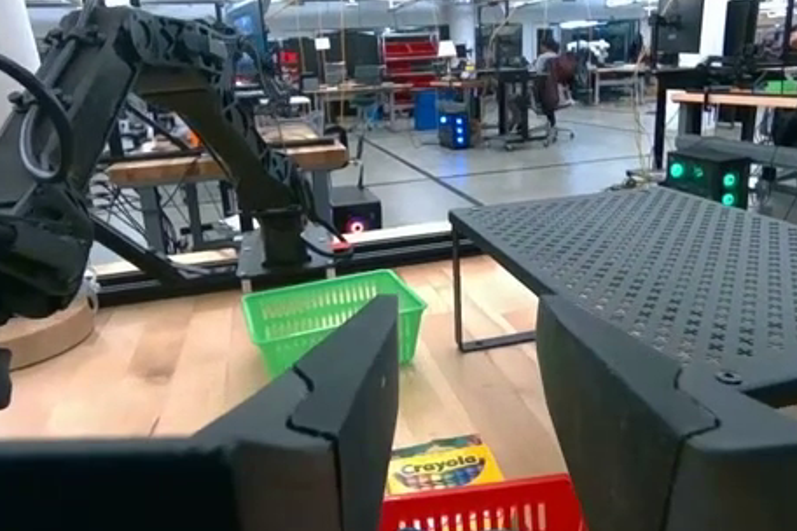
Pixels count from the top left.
Sideways move to line up with the red tray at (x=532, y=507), please. Answer in a sentence.

The lateral shift required before the jaws line up with the red tray is 4.4 centimeters to the right.

Measured only along the gripper's pointing direction, how far away from the fingertips is the red tray? Answer in a sentence.

Depth-wise, along the approach, the red tray lies in front of the fingers by 12.1 centimeters.

